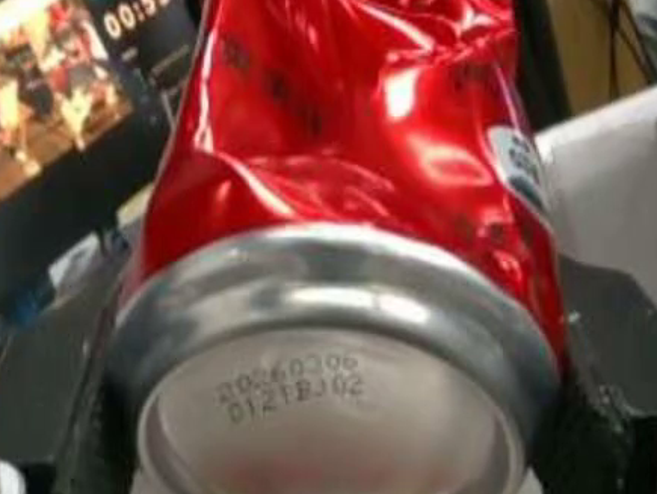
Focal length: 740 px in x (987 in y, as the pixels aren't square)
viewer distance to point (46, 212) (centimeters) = 130.8
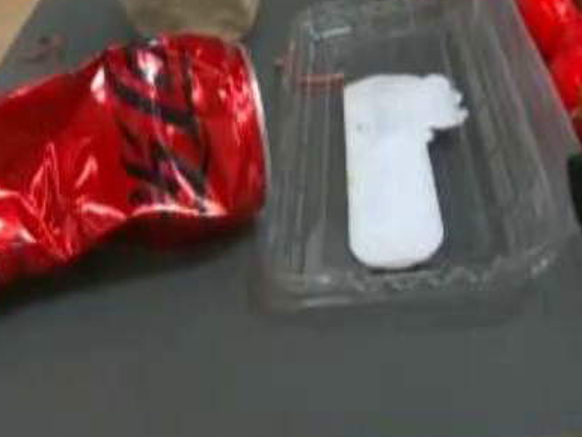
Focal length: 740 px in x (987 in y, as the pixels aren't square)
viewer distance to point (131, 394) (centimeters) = 23.3
